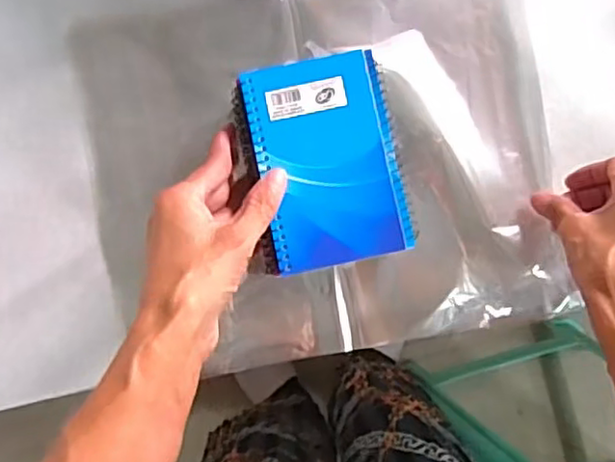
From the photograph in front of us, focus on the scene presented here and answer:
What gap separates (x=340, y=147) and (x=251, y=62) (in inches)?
4.29

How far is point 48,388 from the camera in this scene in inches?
18.24

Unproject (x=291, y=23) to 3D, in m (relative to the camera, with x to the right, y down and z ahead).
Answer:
(-0.012, -0.156, 0.463)

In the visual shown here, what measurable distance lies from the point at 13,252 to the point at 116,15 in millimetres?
184

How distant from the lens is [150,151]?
461 mm

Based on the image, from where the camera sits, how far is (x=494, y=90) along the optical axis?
47.7 cm

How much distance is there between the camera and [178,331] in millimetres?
336

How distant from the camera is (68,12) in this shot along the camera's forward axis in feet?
1.484

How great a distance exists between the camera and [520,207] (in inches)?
18.70

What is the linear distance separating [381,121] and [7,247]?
0.278 metres

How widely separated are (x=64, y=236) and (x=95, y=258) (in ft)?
0.088

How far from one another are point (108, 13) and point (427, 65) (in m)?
0.238

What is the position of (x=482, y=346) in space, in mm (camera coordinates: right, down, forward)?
(343, 219, 1285)

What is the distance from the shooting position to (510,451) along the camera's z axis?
898 mm

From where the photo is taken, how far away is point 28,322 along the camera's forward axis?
0.462 meters

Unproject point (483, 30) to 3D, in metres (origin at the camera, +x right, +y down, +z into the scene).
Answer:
(0.134, -0.155, 0.475)

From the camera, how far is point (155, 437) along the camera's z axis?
33.2 cm
